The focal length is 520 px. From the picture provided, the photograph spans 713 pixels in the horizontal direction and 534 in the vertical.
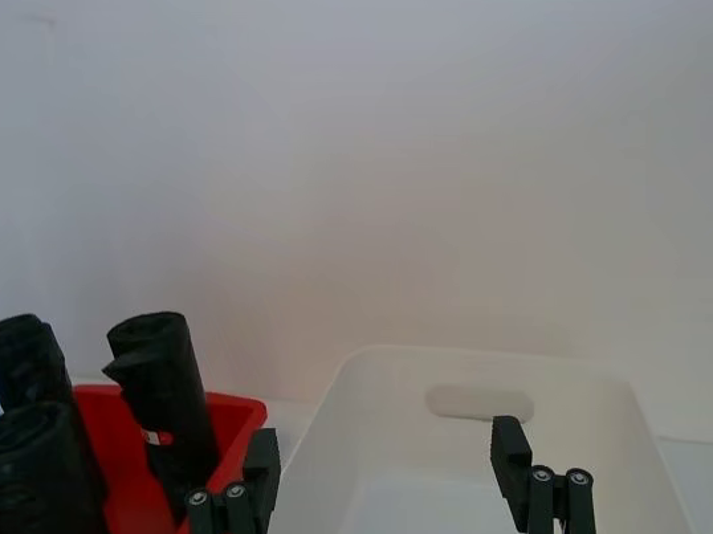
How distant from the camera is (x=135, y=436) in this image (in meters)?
0.429

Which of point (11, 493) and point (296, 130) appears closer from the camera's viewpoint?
point (11, 493)

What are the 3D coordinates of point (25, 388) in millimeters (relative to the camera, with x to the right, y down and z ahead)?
(-209, 77, 333)

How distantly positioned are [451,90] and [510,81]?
0.134ft

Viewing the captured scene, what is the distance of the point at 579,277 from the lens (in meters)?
0.399

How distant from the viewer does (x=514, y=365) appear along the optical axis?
355 millimetres

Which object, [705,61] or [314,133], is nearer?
[705,61]

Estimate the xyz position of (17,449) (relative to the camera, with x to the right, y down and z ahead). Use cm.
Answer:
(-14.9, 8.1, 23.1)

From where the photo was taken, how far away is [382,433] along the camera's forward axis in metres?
0.396

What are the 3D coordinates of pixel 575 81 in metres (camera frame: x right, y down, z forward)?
(0.147, -0.125, 0.345)

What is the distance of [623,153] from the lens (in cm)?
35.5

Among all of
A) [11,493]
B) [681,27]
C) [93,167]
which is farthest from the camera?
[93,167]

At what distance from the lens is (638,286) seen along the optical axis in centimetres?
39.0

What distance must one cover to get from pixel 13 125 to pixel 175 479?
33.8 centimetres

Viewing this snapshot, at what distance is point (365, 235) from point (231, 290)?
5.51 inches

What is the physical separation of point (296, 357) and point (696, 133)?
366 mm

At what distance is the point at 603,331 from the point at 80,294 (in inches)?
19.07

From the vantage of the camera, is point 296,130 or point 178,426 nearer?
point 178,426

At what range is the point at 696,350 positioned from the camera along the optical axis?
399mm

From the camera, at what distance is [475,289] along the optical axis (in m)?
0.424

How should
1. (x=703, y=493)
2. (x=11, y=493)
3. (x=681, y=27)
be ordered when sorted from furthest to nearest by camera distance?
(x=703, y=493)
(x=681, y=27)
(x=11, y=493)

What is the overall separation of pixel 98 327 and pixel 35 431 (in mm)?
311

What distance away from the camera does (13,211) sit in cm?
49.8
